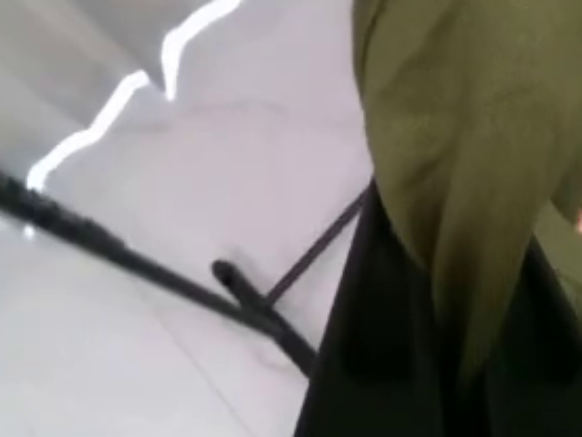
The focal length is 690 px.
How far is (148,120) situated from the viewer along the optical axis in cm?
151.5

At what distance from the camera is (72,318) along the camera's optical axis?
4.582ft

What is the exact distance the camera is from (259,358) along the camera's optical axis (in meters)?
1.203

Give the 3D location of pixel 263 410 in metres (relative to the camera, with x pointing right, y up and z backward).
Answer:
(-0.039, -0.321, -1.163)

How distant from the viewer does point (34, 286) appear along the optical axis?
1464 millimetres

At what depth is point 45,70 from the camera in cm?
143.9

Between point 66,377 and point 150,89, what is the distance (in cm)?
62.6

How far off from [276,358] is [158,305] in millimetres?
273

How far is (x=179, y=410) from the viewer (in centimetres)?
122.7

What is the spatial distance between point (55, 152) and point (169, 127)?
0.278 metres

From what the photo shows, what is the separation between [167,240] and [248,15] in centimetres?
53.6

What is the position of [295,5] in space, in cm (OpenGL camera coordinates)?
(1.5, 46.9, -148.0)

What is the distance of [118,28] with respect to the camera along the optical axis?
1.431 metres

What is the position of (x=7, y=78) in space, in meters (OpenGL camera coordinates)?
(-0.552, 0.278, -1.402)

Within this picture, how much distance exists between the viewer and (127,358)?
131.3cm

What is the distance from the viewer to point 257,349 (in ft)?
3.967
